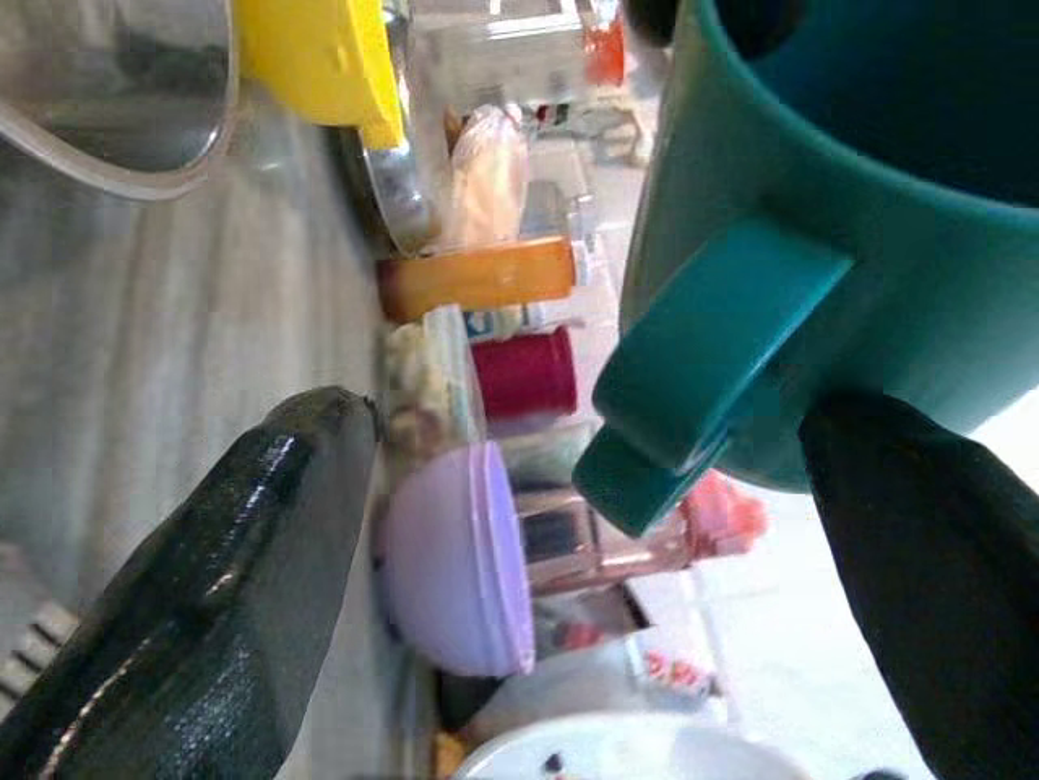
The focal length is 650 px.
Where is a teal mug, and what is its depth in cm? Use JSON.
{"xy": [838, 223], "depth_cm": 7.6}
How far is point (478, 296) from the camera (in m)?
0.518
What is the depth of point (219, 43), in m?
0.171
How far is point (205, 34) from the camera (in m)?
0.169
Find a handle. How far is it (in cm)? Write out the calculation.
Position in the image: (676, 377)
Edges: (635, 323), (740, 397)
Size in the image = √((740 - 635)² + (397 - 323)²) = 128 px
Real size ≈ 1.5 cm
Depth = focal length × real size / size in the image = 650 × 1.5 / 128 = 7.6 cm
